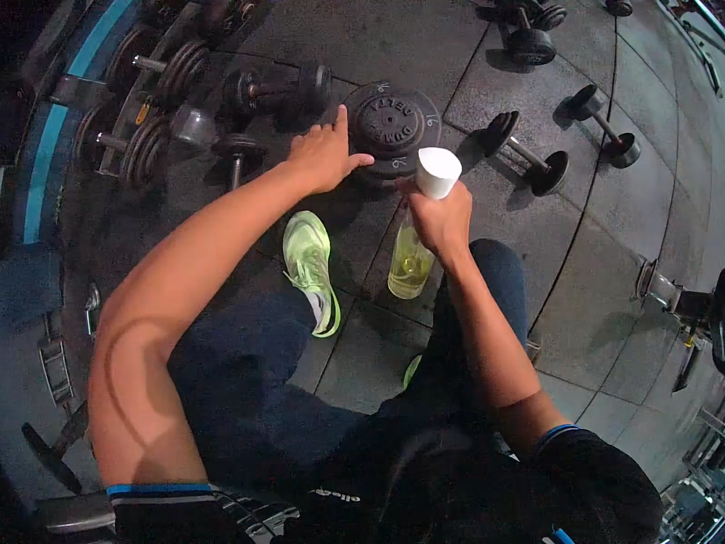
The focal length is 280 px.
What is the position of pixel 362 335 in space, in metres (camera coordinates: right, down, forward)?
(-0.001, 0.162, 0.714)

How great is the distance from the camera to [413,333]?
0.69 meters

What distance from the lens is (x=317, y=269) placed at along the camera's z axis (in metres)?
0.61

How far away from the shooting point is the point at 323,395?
0.75 meters

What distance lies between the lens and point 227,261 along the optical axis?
0.23m

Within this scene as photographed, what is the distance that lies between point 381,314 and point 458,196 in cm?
43.6

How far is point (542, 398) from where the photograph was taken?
28.7 cm

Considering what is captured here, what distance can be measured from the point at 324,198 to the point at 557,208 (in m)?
0.64

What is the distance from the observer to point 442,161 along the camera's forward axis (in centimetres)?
29.3

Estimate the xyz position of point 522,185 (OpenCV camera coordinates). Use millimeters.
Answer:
(422, -236, 634)

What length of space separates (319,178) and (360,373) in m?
0.56

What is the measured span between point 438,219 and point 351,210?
0.38m

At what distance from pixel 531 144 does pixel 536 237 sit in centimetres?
26.4

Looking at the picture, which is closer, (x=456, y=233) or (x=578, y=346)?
(x=456, y=233)

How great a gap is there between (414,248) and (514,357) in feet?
0.74

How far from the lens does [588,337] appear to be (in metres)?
0.69

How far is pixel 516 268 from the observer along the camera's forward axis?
2.204ft

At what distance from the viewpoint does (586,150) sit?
1.950ft

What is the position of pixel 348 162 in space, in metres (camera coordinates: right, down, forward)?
(-0.021, -0.154, 0.375)
